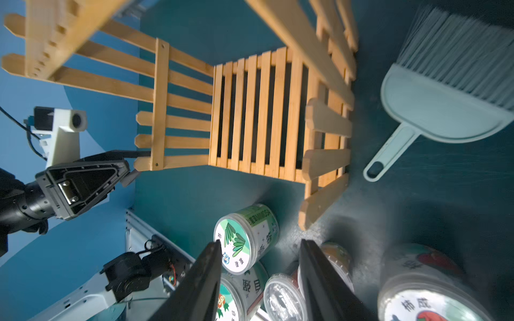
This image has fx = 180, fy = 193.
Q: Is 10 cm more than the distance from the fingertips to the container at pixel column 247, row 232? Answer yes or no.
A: no
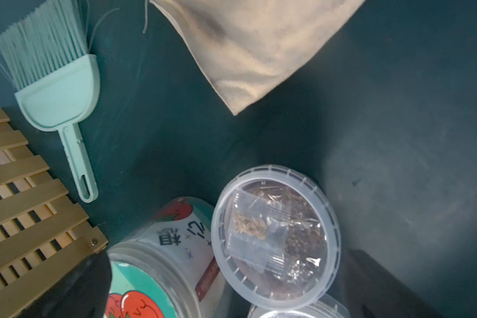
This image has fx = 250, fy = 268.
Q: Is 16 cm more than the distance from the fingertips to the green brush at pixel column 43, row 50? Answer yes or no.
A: no
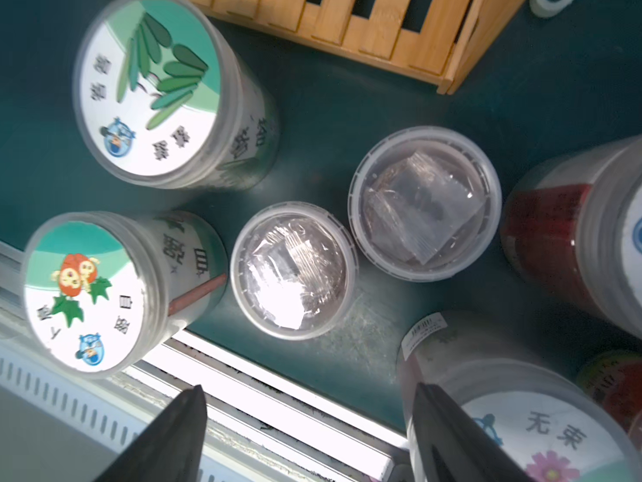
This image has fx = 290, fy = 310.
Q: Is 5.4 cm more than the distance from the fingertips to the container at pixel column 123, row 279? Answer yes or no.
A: no
